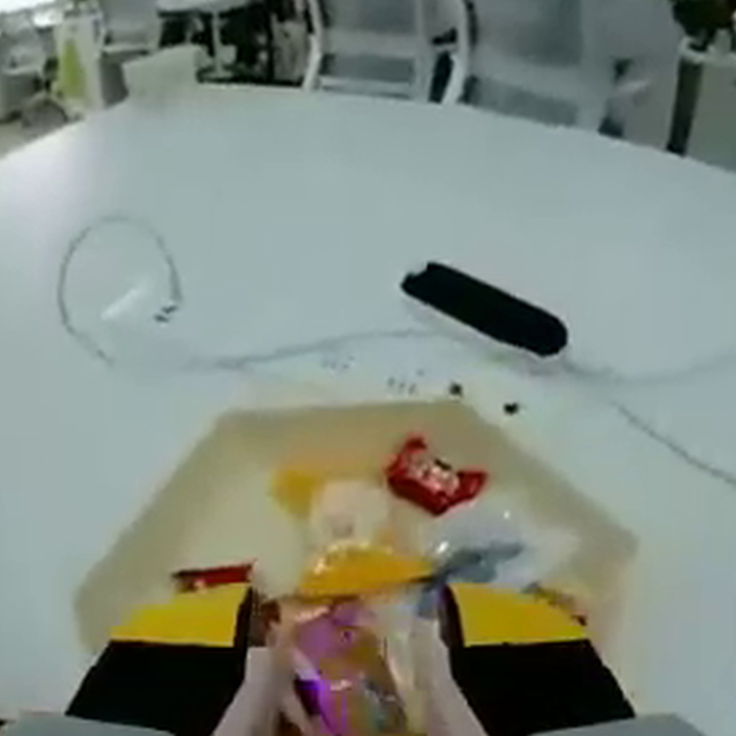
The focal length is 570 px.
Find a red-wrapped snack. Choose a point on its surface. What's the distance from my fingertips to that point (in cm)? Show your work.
Where the fingertips would meet: at (398, 557), depth ≈ 12.8 cm
Red-wrapped snack: at (415, 476), depth ≈ 22.5 cm
Forward = object depth − fingertip depth = 22.5 − 12.8 = 9.7 cm
Right of the fingertips ≈ 1.5 cm
Down from the fingertips ≈ 0.6 cm
Distance = √(forward² + right² + down²) = √(9.7² + 1.5² + 0.6²) = 9.8 cm
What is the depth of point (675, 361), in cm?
30.0
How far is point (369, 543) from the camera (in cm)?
20.2
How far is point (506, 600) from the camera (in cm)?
9.5
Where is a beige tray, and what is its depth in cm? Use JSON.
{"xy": [213, 517], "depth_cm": 22.1}
